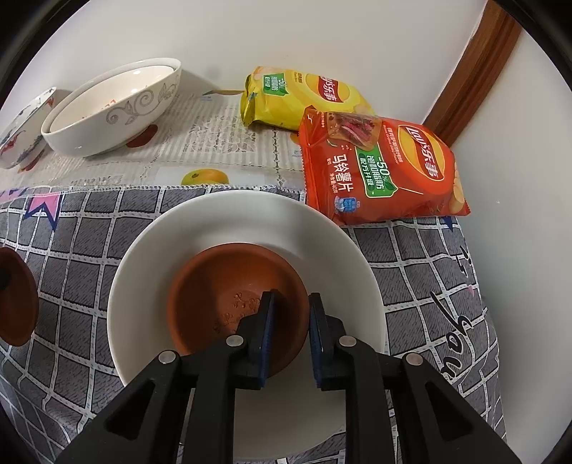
distance from camera to pixel (267, 103)?
=> about 195 mm
Now determine: pixel (197, 219) or pixel (325, 192), which is farther from the camera?
=> pixel (325, 192)
Looking at this photo, would you say pixel (214, 366) is nearer to the camera than pixel (199, 99)? (Y/N)
=> Y
